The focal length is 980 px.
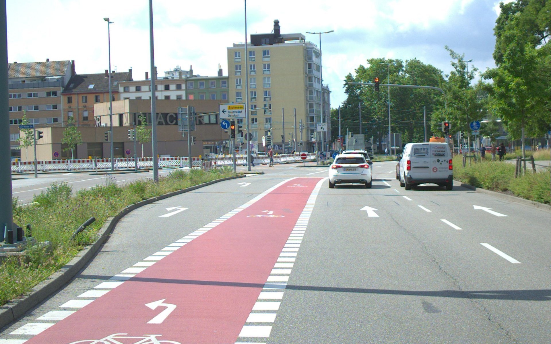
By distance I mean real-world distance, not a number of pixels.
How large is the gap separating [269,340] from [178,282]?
386cm

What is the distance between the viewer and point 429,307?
957 cm

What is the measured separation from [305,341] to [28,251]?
200 inches

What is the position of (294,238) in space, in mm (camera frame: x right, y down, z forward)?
(359, 1219, 17275)

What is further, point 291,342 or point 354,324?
point 354,324

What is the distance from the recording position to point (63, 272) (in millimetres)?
10802

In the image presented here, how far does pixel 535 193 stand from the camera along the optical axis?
93.2ft

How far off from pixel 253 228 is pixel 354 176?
21.6 metres

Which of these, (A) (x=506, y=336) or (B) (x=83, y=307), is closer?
(A) (x=506, y=336)

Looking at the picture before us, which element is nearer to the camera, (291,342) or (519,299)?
(291,342)

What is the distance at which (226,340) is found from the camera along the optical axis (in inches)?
311

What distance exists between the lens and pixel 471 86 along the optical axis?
1851 inches

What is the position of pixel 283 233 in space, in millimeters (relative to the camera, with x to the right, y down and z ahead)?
(176, 1210, 18300)

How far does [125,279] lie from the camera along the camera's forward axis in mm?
11746

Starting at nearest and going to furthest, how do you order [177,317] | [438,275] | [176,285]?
[177,317] → [176,285] → [438,275]

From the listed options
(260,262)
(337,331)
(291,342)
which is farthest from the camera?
(260,262)

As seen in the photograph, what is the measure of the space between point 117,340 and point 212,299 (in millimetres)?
2319

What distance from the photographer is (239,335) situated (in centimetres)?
810

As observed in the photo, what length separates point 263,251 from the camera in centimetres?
1492

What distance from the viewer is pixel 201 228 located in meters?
19.4

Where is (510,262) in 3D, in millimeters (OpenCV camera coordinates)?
(3196, 1265, 13264)

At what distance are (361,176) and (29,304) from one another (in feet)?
105

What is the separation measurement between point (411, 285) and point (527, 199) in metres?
18.8
